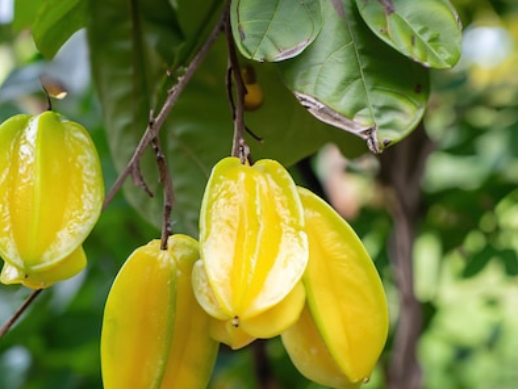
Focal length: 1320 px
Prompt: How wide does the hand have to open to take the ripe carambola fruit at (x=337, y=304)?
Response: 53 millimeters.

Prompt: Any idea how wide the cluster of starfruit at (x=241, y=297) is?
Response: 140 millimeters.

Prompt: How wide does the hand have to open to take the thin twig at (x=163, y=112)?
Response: 5 millimeters.

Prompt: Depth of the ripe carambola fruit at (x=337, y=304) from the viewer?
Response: 649 millimeters.

